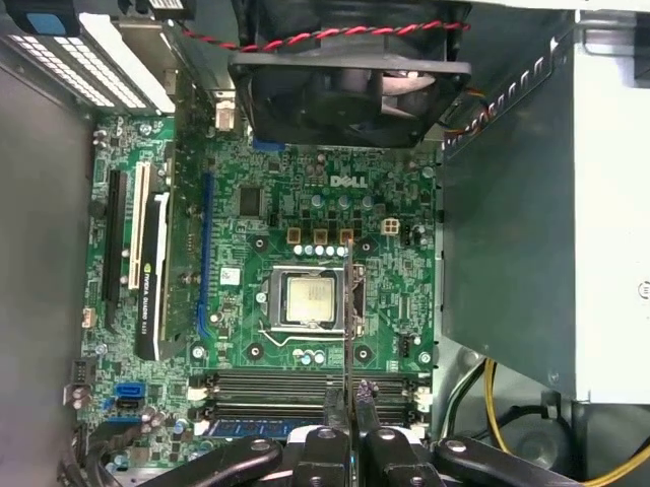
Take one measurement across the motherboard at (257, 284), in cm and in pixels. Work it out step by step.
Real span ≈ 24.5 cm
Edge pixels: (86, 266), (432, 304)
Span in the image = √((432 − 86)² + (304 − 266)²) = 348 px
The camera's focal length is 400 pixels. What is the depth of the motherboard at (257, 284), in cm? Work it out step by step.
Distance = focal length × real span / span in the image = 400 × 24.5 / 348 = 28.2 cm
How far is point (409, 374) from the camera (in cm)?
28.1
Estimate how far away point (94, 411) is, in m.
0.27
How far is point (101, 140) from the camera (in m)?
0.28
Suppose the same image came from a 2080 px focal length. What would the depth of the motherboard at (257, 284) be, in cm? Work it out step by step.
Distance = focal length × real span / span in the image = 2080 × 24.5 / 348 = 146.4 cm
